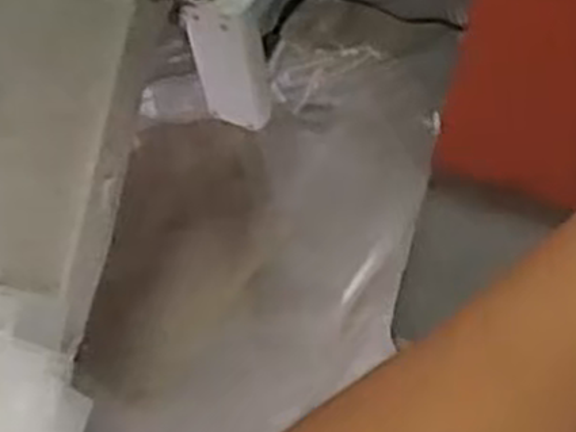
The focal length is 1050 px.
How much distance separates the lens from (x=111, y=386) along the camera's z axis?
924mm

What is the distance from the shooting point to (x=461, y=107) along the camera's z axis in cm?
38.7

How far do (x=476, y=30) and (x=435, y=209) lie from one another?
0.076 metres

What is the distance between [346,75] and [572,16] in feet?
1.828

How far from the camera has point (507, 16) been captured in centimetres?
38.2

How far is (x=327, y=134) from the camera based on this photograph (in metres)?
0.962

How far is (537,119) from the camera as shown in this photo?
388 mm

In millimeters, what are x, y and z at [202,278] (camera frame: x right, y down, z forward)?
(-76, 59, 1036)

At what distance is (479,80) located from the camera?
1.266ft

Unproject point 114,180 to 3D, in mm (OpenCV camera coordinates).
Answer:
(-90, -19, 605)

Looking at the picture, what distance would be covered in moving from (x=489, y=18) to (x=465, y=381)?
0.472ft

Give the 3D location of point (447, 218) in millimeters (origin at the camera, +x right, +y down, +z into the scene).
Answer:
(64, 1, 419)

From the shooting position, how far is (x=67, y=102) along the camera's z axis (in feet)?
1.863

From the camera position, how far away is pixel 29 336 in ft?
1.964

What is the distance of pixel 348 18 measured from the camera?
1.056m

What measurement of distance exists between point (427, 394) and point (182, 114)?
0.692 meters
